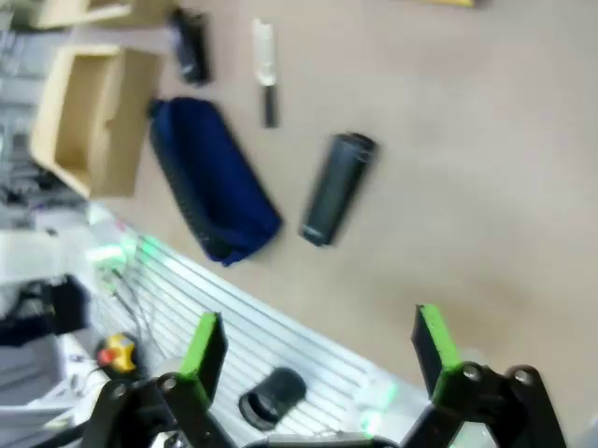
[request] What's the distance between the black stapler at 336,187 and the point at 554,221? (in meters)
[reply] approx. 0.214 meters
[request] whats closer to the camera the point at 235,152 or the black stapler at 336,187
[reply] the black stapler at 336,187
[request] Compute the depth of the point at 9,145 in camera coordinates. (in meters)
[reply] approx. 1.431 meters
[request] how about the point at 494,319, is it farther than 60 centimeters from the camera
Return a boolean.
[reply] false
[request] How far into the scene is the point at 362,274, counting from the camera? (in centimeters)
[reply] approx. 35.4 centimeters
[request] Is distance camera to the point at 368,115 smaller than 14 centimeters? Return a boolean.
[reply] false
